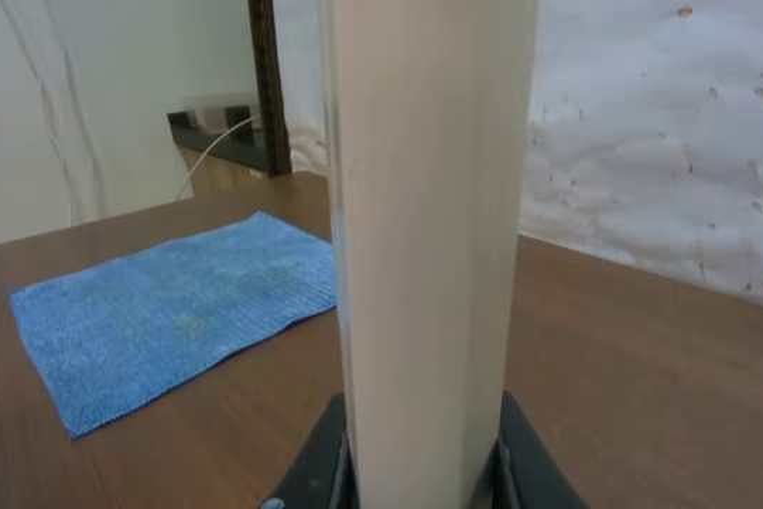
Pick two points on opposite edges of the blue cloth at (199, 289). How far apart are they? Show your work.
Physical span ≈ 30.2 cm
Edge pixels: (37, 368), (312, 236)
Span in pixels = √((312 - 37)² + (368 - 236)²) = 305 px
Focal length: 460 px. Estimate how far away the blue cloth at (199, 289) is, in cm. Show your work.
Depth = focal length · physical span / span in pixels = 460 · 30.2 / 305 = 45.5 cm
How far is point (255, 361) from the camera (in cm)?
37.5
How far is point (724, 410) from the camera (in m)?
0.305
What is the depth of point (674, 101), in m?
0.422
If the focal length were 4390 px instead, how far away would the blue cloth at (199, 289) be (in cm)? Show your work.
Depth = focal length · physical span / span in pixels = 4390 · 30.2 / 305 = 434.7 cm
